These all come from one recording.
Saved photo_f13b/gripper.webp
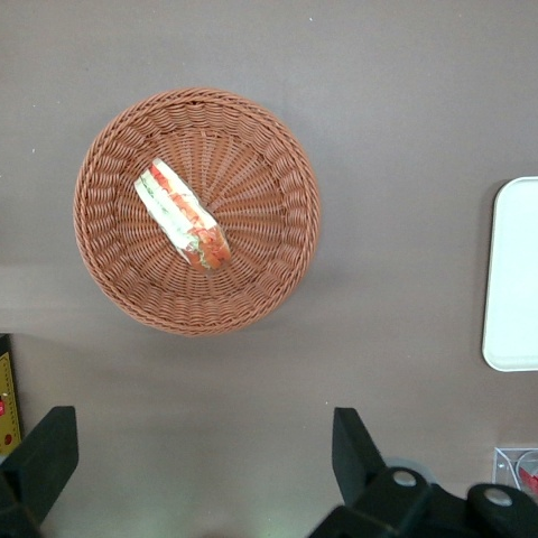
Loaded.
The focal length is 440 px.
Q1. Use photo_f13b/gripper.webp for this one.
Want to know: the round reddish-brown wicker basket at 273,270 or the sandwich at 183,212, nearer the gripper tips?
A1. sandwich

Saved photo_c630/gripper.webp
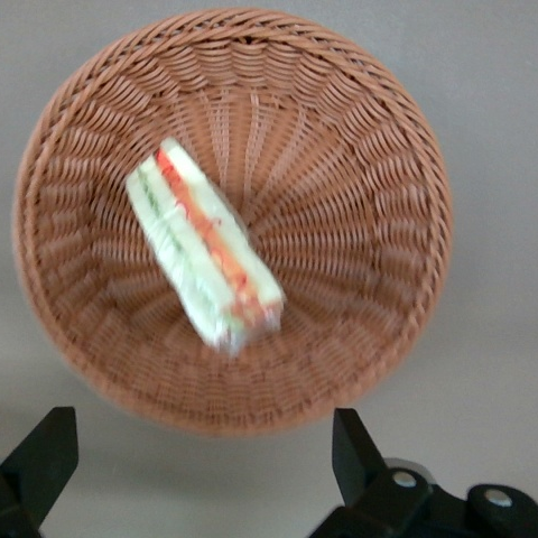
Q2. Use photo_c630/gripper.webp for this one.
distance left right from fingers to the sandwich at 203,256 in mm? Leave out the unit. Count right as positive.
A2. -8

